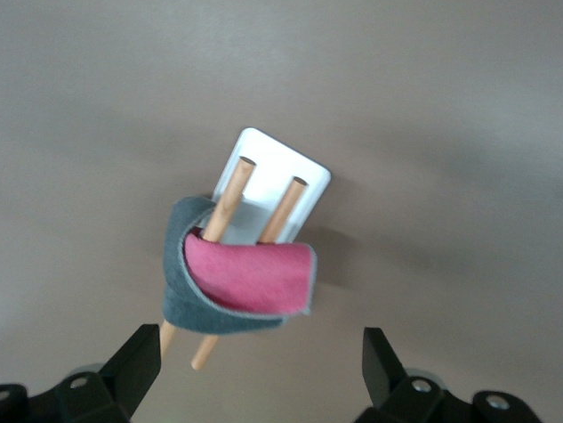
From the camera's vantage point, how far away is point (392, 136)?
14.08 inches

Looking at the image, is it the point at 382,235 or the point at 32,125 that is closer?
the point at 382,235

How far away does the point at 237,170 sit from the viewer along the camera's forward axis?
26.5 centimetres

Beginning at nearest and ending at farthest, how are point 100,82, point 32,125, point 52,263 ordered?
point 100,82
point 32,125
point 52,263

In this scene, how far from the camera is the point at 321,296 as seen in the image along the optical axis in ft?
1.42

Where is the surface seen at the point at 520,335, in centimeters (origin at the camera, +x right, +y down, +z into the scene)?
(28.7, 14.8, 40.6)

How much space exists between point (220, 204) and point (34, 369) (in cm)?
53.5

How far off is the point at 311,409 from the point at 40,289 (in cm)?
43.7

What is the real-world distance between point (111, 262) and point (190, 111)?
9.39 inches

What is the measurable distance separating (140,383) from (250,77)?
309 mm

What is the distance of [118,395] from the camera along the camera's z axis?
0.382ft

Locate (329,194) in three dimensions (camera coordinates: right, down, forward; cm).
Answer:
(5.4, -1.9, 38.8)

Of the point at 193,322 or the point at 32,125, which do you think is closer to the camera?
the point at 193,322

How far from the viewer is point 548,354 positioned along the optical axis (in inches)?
16.07

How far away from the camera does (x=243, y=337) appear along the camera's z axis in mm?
475

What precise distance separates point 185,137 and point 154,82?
67 millimetres

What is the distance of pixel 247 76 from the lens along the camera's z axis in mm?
362

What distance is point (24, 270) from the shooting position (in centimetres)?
49.9

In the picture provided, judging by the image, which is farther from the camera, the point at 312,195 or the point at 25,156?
the point at 25,156

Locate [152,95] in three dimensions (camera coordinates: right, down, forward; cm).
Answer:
(-14.4, -12.9, 38.5)

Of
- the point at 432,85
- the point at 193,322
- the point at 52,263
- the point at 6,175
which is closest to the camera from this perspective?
the point at 193,322

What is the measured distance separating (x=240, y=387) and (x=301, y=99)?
0.41 metres

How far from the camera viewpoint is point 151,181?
41.9cm
